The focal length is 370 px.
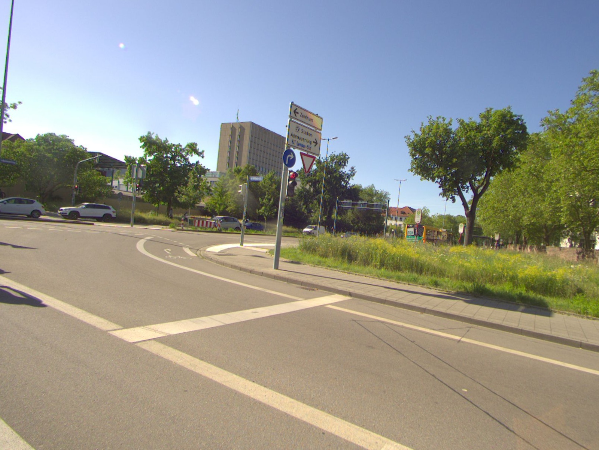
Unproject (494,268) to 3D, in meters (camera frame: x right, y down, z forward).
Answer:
(6.56, 1.39, 12.07)

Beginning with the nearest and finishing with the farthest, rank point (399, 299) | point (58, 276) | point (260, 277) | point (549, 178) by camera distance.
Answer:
1. point (58, 276)
2. point (399, 299)
3. point (260, 277)
4. point (549, 178)

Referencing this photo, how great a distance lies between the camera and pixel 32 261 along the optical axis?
29.7 feet

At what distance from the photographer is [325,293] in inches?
379

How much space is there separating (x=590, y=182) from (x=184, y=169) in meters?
49.2

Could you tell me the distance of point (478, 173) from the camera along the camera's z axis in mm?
24931

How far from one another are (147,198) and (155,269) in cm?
4460

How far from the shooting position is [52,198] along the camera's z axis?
50683 millimetres

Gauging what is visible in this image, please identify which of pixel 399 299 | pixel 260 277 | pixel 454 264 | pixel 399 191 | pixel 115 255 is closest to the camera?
pixel 399 299

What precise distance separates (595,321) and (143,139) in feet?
178

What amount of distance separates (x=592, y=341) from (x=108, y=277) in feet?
33.0

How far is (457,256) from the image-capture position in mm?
15891

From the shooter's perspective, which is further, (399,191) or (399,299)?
(399,191)

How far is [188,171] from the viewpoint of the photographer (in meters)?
56.8

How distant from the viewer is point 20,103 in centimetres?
5827

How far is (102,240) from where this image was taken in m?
15.4

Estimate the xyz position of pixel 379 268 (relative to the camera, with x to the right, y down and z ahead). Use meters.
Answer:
(3.07, 1.61, 13.95)

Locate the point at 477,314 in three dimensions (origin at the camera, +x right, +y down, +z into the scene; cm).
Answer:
(413, 200, 830)

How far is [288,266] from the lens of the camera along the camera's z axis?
13.2 m

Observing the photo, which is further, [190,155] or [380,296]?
[190,155]

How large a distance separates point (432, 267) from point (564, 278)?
3.95 m

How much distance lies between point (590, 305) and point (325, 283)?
709 cm

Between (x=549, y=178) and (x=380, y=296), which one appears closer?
(x=380, y=296)
